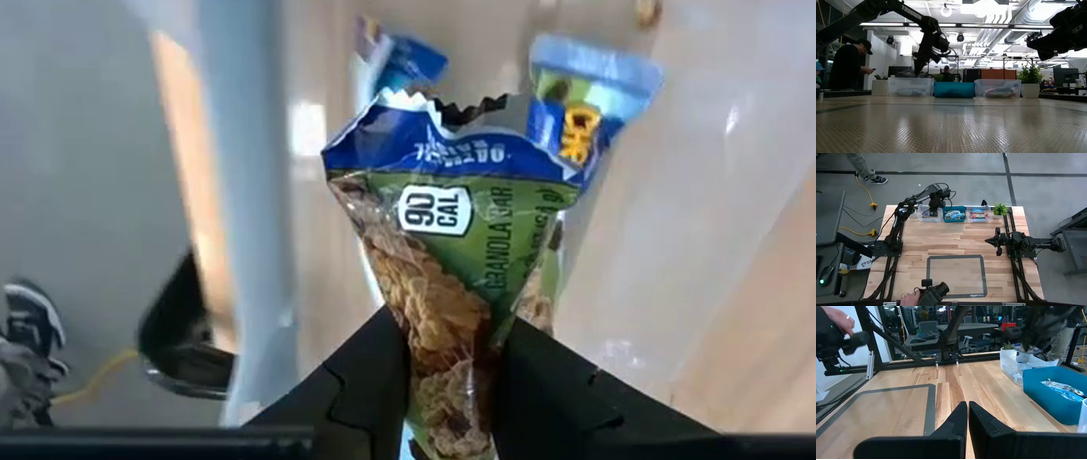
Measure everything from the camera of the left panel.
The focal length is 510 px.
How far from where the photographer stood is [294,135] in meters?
0.217

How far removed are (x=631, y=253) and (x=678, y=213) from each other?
27 mm

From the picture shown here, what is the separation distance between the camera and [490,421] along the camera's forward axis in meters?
0.090

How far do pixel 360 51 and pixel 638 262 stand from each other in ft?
0.514

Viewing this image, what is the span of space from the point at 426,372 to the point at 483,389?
0.010 meters

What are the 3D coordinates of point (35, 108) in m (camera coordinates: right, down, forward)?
(-0.849, -0.275, 1.148)

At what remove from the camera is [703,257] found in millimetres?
229

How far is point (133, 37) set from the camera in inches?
40.21

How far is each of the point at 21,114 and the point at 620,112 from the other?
1.401 metres

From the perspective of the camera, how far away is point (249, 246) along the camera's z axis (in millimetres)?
199

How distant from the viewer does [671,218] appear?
8.69 inches

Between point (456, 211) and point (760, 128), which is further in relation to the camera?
point (760, 128)

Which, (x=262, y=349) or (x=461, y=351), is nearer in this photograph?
(x=461, y=351)

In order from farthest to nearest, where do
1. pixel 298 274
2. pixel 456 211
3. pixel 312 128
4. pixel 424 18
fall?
pixel 298 274 > pixel 312 128 > pixel 424 18 > pixel 456 211

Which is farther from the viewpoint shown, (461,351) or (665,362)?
(665,362)

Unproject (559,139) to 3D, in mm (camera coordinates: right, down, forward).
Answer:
(46, -28, 156)

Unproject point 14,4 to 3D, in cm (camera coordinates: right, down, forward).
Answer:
(-78.9, -45.0, 101.7)

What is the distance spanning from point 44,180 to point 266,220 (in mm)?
1357

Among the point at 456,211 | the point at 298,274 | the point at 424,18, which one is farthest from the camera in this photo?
the point at 298,274

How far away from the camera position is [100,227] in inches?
51.98

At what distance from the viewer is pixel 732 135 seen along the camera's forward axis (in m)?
0.198

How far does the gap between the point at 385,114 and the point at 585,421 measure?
2.15 inches

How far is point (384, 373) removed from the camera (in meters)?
0.071
